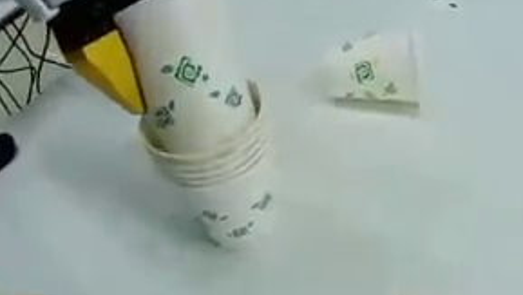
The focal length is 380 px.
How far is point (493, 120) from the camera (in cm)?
27.7
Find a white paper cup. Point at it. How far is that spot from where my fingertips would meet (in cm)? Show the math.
Where the fingertips would meet: pixel (250, 273), depth ≈ 12.8 cm
White paper cup: pixel (174, 29), depth ≈ 17.4 cm
Ahead = object depth - fingertip depth = 17.4 - 12.8 = 4.6 cm
Right of the fingertips ≈ -3.2 cm
Down from the fingertips ≈ -9.7 cm
Straight-line distance = sqrt(ahead^2 + right^2 + down^2) = sqrt(4.6^2 + (-3.2)^2 + (-9.7)^2) = 11.2 cm
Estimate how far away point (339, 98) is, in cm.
35.8
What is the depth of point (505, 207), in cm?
21.3
